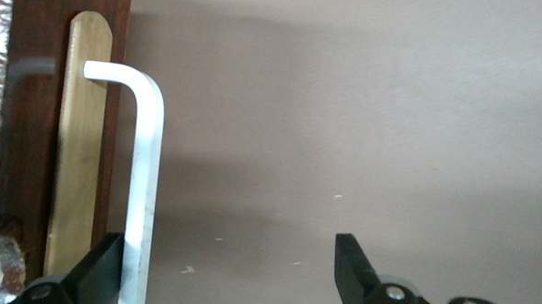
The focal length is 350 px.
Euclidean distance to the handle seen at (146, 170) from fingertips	5.7 centimeters
